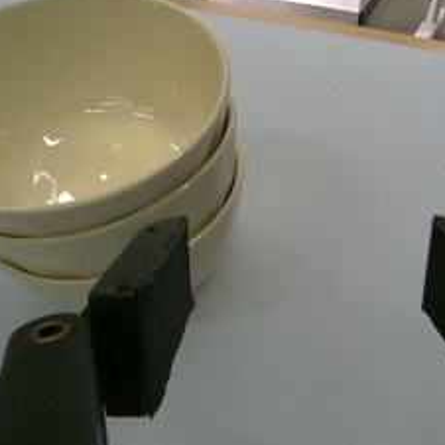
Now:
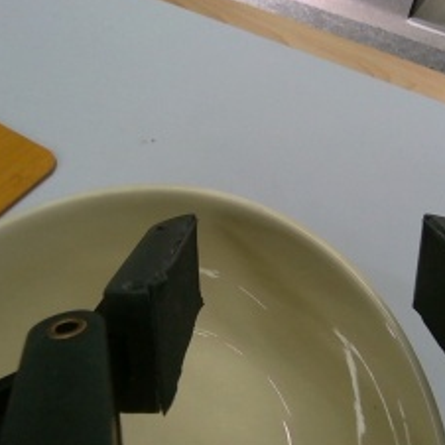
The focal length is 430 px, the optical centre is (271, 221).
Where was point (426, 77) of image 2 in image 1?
[326, 26]
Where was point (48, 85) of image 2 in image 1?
hidden
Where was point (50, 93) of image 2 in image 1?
hidden
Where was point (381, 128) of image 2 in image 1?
[283, 53]
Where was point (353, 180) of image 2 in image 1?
[261, 83]
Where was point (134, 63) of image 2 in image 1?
hidden
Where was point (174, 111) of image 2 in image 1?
hidden
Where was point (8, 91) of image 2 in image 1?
out of view
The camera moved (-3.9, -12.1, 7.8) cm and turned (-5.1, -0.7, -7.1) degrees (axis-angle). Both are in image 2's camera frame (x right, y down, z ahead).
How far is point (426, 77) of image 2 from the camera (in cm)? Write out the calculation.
In image 1: (326, 26)
Lens distortion: small
Without the rotation = (326, 26) rotated by (5.1, 0.7, 7.1) degrees = (361, -13)
Shift in y = -13 − 77 = -90 px
Pixels from centre = -13 − 221 = -234 px
Depth = (focal length × move down − pixels from centre × move ahead) ÷ shift = (430 × (-12.1) − (-234) × 7.8) ÷ (-90) = (-5203 − (-1825.2)) ÷ (-90) = -3377.8 ÷ (-90) = 37.5 cm
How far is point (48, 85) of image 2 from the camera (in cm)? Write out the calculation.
In image 1: hidden, so can't triangulate
Estimated depth ≈ 30.8 cm
